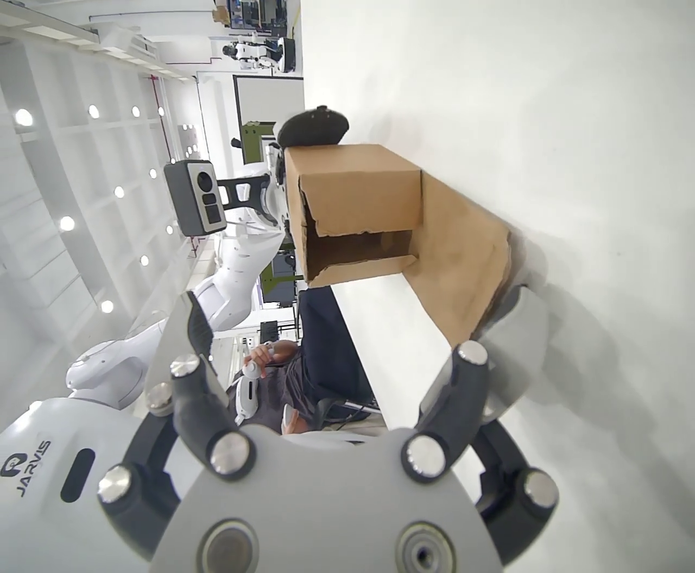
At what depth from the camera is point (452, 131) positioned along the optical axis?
0.124m

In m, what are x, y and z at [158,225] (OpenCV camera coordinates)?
(-4.245, -1.156, 6.072)

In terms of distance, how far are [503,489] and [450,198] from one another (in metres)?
0.116

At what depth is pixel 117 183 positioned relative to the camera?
16.455 ft

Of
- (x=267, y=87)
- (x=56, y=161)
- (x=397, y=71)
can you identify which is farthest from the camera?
(x=56, y=161)

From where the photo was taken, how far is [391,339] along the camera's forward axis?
0.820ft

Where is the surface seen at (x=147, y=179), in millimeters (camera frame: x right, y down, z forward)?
(-4391, -2189, 5866)

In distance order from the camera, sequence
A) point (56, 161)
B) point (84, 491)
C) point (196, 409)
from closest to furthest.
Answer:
1. point (196, 409)
2. point (84, 491)
3. point (56, 161)

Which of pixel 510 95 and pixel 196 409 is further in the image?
pixel 510 95

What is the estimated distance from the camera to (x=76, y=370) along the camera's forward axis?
0.478 m

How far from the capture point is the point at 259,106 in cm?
146.8

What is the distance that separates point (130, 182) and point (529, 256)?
7.177m

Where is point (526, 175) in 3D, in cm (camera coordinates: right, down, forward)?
(6.8, -3.5, 8.8)

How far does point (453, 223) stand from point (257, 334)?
597.6 centimetres

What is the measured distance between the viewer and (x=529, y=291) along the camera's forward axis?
8.4 cm

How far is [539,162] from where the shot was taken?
8.2 cm

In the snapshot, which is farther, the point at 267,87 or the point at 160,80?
the point at 160,80

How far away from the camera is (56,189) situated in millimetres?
4001

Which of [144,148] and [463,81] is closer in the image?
[463,81]

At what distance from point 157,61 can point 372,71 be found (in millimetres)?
7911

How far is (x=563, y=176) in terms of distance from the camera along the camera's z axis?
75 millimetres

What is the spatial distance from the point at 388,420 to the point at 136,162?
7.394 meters
